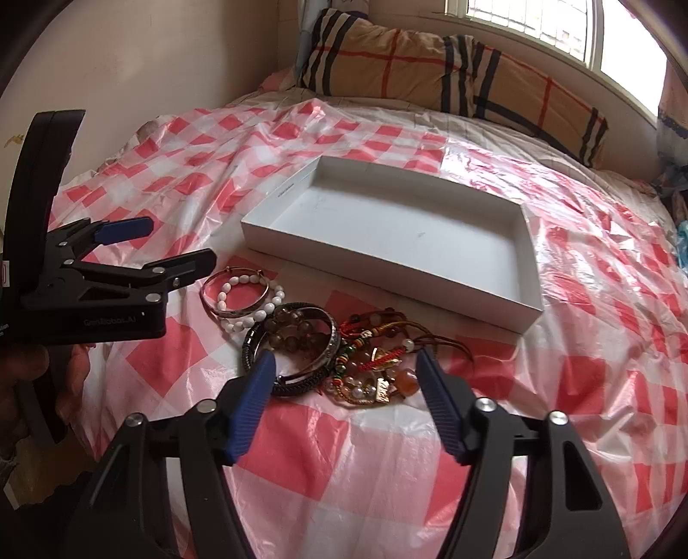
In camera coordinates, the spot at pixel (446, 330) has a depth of 209 millimeters.
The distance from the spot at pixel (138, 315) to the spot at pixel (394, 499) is 153 millimeters.
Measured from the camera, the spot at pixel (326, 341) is 189 millimeters away.
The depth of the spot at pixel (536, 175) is 450 millimeters.
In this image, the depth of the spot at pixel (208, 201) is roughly 314 millimeters.
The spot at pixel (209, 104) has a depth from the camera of 734 millimeters.
